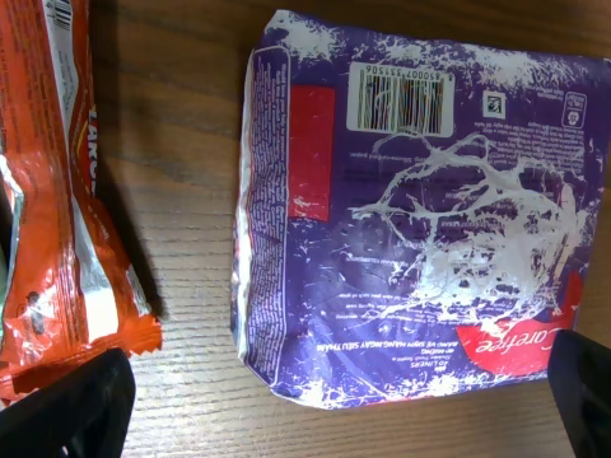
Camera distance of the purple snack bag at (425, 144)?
About 0.120 meters.

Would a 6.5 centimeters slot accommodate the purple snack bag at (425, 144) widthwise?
Nope

